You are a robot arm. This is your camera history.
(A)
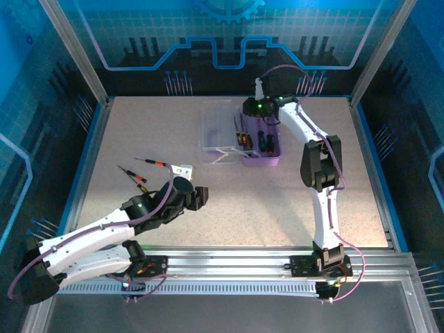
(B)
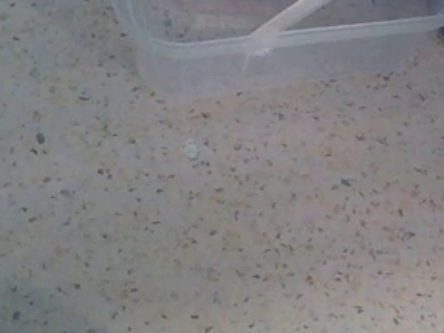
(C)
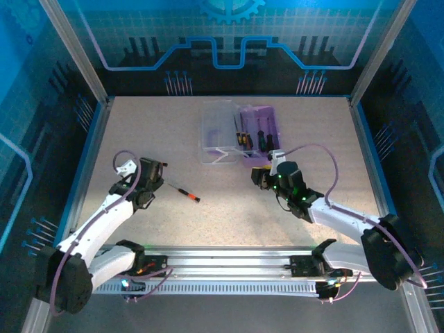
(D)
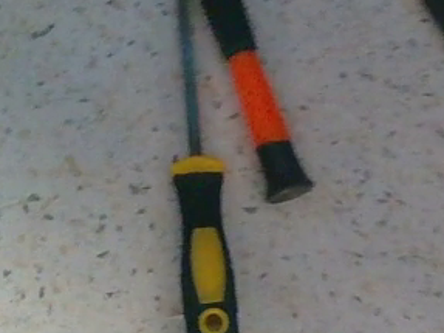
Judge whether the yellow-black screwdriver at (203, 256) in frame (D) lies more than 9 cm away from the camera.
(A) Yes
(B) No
A

